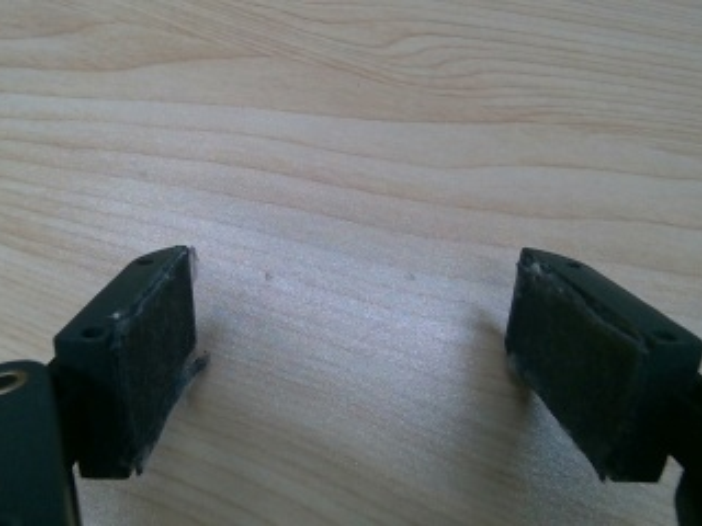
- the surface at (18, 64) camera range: 138mm.
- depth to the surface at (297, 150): 128mm.
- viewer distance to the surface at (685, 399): 64mm.
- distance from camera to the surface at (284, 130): 131mm.
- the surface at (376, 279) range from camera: 111mm.
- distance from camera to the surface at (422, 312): 108mm.
